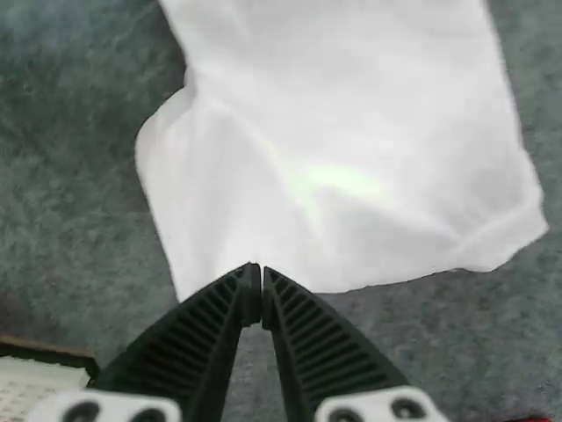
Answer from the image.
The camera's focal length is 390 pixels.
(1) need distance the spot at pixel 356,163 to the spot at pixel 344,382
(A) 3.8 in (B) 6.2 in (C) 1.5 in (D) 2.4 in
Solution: B
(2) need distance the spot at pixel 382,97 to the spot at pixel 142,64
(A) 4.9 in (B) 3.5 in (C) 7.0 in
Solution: A
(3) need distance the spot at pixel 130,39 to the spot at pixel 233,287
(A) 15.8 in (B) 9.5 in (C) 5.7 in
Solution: C
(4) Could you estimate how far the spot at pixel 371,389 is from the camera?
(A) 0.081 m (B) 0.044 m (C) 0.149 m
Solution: A
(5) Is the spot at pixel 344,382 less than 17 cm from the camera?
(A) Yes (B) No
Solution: A
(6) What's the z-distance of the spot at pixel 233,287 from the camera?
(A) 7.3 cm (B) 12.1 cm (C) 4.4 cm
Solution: B
